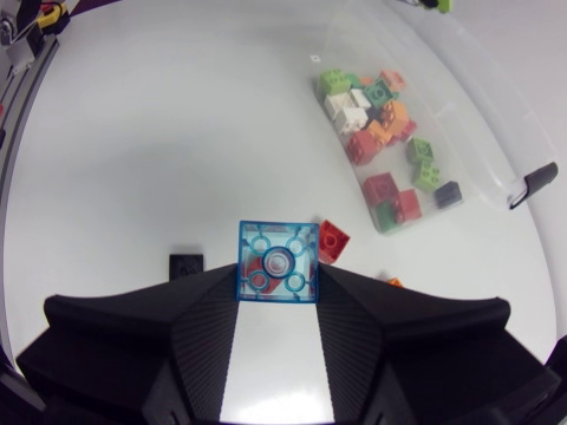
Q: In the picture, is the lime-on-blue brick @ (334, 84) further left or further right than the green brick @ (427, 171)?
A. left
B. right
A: A
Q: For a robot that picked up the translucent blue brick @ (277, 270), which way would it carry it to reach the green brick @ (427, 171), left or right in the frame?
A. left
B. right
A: B
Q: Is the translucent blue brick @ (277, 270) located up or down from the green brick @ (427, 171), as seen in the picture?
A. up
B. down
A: B
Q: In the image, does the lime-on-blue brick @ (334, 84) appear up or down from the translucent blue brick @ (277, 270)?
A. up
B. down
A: A
